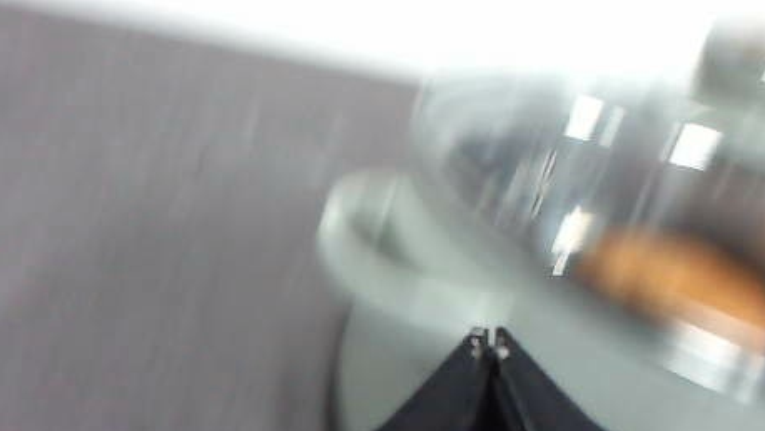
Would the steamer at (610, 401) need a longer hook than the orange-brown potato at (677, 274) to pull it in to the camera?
no

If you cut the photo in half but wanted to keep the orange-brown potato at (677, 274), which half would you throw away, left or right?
left

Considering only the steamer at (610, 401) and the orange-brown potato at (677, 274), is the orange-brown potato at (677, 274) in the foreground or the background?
the background

